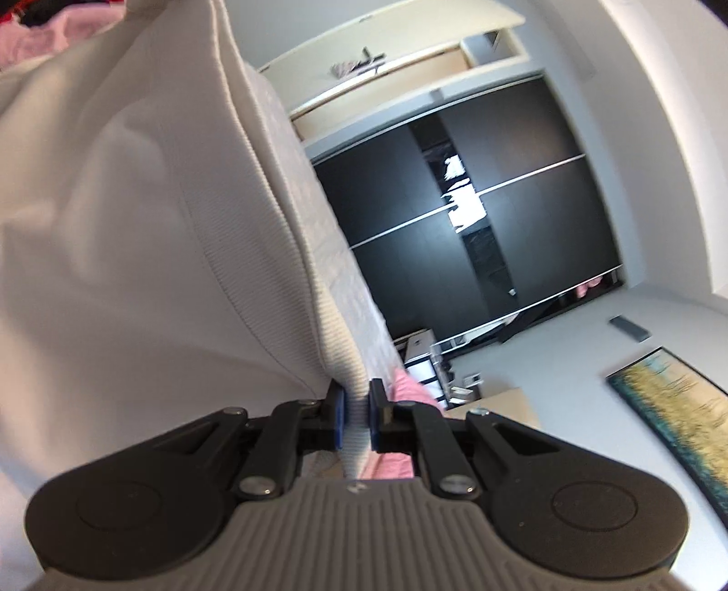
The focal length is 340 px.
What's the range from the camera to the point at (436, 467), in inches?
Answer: Roughly 2.4 inches
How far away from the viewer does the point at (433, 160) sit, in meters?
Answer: Roughly 2.152 meters
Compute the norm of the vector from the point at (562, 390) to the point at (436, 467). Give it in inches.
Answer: Roughly 71.8 inches
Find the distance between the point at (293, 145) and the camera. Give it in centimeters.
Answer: Roughly 128.1 centimeters
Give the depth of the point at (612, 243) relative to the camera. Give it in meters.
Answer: Roughly 2.041 meters
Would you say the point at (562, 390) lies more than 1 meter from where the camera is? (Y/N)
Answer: Y
